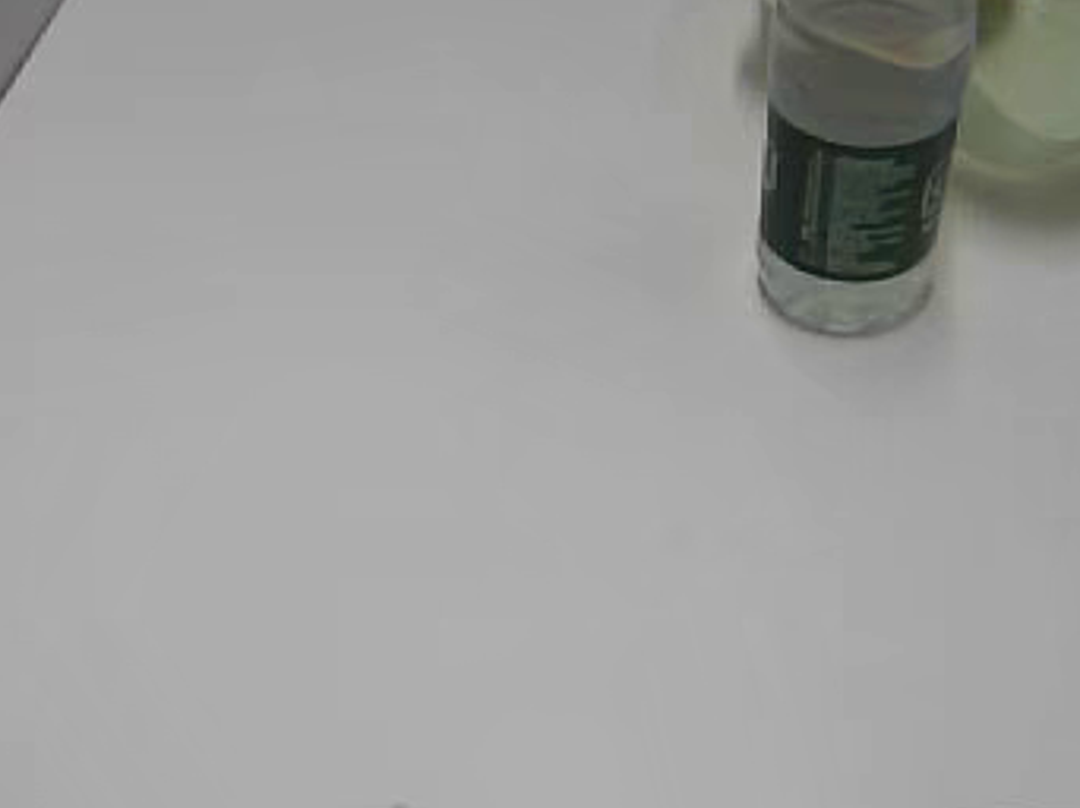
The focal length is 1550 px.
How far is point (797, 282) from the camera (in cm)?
50.0
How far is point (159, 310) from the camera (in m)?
0.517
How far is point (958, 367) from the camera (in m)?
0.503
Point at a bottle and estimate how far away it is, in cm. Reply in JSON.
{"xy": [876, 14], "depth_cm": 43.7}
